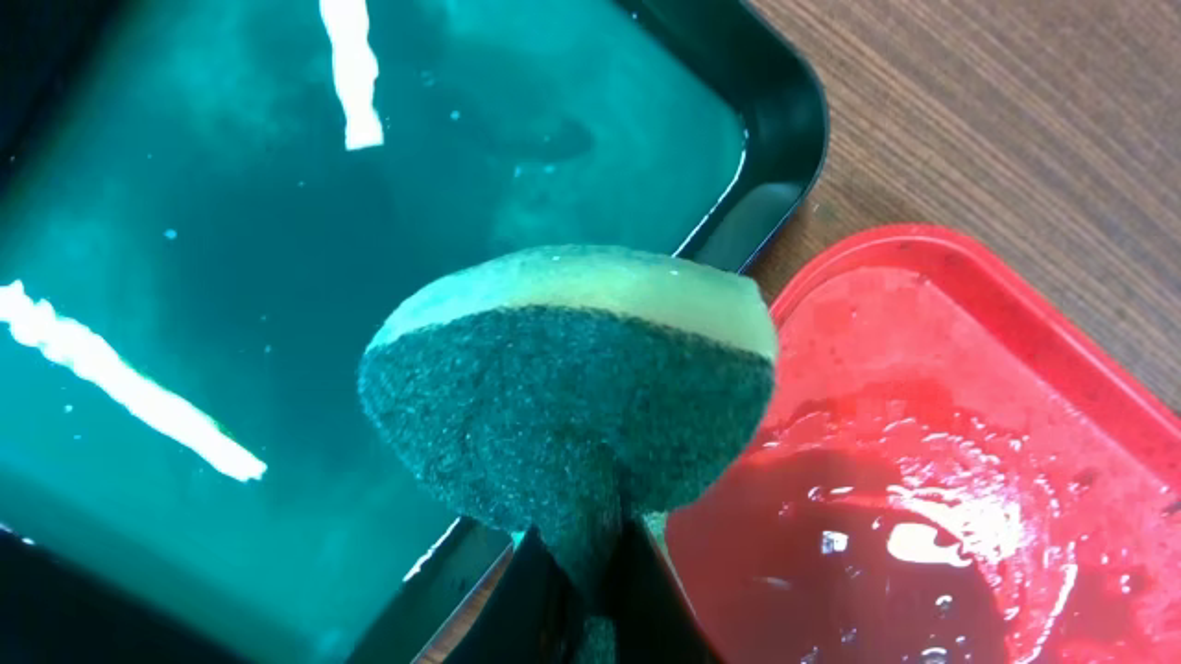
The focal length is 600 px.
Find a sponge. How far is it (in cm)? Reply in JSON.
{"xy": [567, 369], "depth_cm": 7.3}
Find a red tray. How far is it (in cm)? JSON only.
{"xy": [936, 524], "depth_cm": 22.5}
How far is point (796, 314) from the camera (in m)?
0.203
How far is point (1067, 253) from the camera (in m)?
0.210
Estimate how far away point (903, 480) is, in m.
0.220
